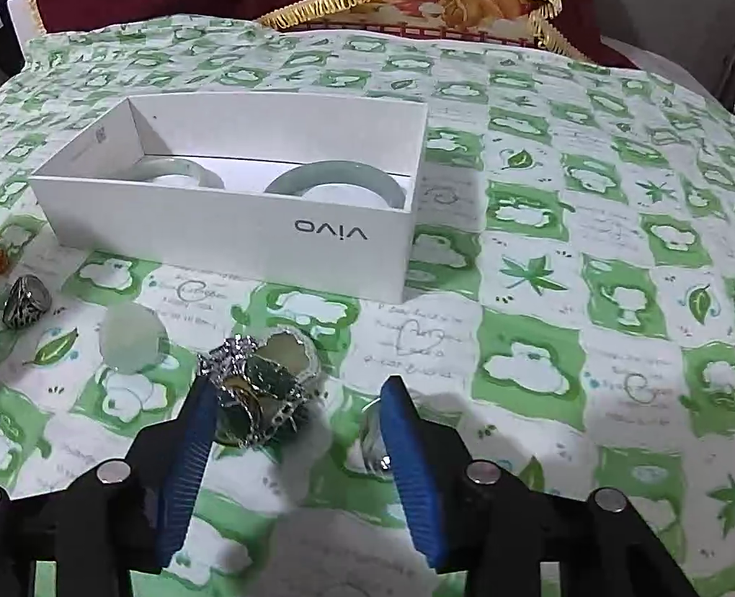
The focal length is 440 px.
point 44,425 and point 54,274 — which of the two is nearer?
point 44,425

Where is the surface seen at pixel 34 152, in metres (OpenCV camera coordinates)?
(-0.264, -0.118, 0.267)

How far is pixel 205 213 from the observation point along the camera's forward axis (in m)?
0.161

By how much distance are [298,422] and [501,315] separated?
0.089 metres

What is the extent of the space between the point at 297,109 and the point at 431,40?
0.284 meters

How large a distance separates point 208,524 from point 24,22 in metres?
0.752

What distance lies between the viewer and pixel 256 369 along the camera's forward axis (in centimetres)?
14.3

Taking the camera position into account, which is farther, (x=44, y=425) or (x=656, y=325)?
(x=656, y=325)

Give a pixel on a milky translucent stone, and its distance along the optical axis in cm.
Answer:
(132,339), 16.0 cm

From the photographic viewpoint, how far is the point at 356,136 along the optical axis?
223 mm

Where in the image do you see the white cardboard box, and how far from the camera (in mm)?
(228, 233), 167 mm

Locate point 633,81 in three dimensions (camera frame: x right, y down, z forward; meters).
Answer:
(0.285, -0.213, 0.356)

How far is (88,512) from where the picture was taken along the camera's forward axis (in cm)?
5.6

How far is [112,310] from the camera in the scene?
0.554 ft

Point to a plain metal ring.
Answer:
[372,442]

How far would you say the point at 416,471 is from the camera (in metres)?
0.081

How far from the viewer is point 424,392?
0.494ft

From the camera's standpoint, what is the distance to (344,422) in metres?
0.143

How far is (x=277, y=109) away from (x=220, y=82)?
16.1 centimetres

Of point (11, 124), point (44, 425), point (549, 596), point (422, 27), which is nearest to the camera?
point (549, 596)
